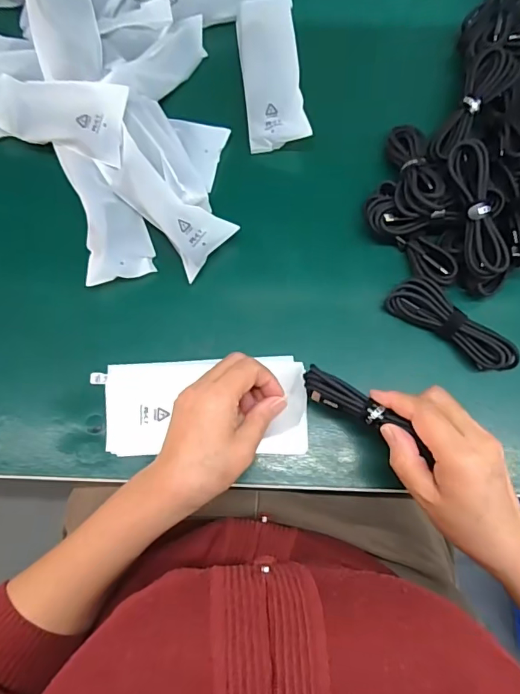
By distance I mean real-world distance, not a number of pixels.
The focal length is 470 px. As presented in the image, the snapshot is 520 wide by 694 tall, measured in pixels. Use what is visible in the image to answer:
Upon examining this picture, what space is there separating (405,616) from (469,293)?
0.940ft

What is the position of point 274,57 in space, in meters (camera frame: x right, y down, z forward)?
(0.013, -0.271, 0.453)

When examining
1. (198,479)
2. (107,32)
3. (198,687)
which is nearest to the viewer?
(198,687)

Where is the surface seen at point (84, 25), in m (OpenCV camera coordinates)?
(-0.163, -0.297, 0.446)

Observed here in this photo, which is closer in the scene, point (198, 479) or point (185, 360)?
point (198, 479)

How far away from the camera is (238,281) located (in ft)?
1.42

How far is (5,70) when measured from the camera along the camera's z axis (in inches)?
17.70

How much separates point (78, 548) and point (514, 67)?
54.4 centimetres

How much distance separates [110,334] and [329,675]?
0.31 m

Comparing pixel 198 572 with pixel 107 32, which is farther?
pixel 107 32

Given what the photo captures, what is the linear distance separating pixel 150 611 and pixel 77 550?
10.5 centimetres

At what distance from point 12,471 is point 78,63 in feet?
1.22

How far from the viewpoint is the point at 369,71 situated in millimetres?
468

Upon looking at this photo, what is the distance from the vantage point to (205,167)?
0.44m

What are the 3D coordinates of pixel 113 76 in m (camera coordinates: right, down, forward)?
(-0.129, -0.236, 0.420)

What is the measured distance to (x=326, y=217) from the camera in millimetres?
445

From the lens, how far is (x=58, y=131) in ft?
1.41

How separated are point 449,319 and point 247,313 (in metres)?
0.17

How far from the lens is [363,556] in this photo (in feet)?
1.29

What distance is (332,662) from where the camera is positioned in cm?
21.0

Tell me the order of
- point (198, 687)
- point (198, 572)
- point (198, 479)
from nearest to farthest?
point (198, 687)
point (198, 572)
point (198, 479)

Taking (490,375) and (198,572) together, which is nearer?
(198,572)

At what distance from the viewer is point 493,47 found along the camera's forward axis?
440mm
